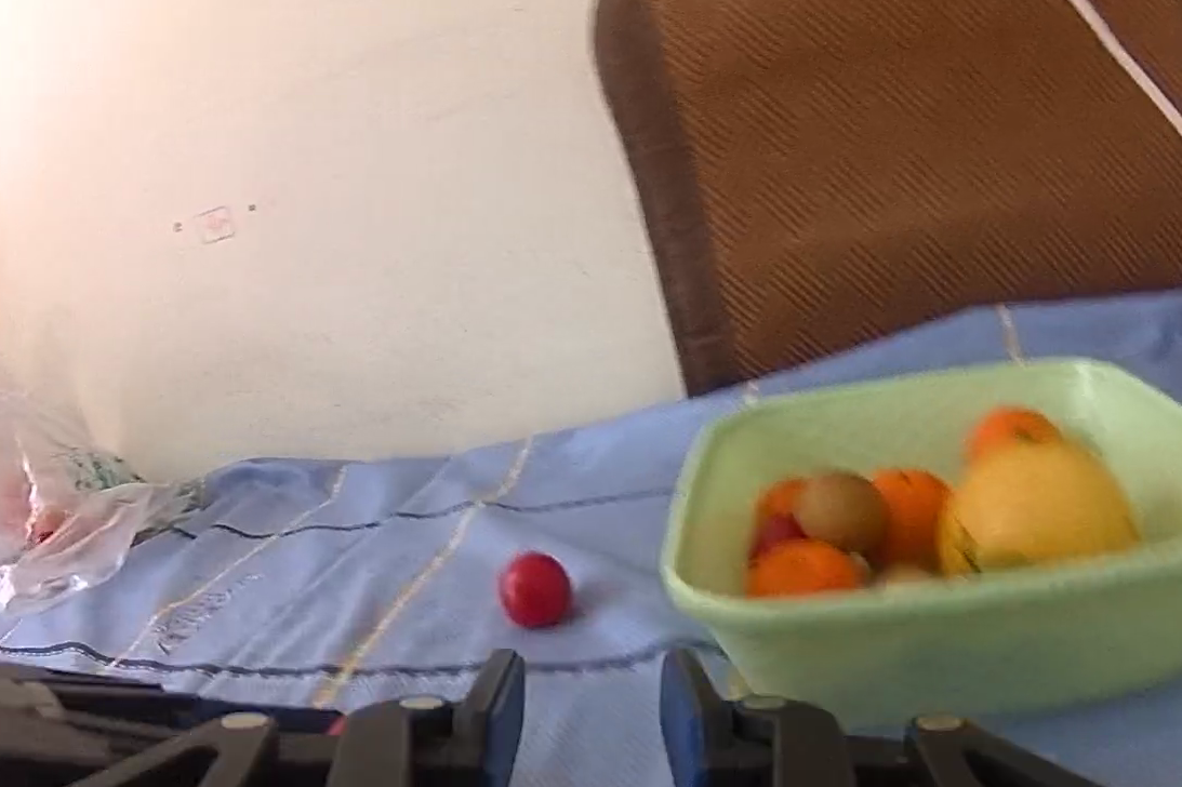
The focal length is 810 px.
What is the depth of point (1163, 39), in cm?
32.7
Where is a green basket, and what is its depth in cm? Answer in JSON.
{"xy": [1060, 635], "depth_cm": 16.7}
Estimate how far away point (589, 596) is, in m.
0.317
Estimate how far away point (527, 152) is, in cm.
47.4
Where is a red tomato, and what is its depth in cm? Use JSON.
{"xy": [531, 586], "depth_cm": 30.2}
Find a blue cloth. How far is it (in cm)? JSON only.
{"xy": [321, 582], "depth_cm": 39.9}
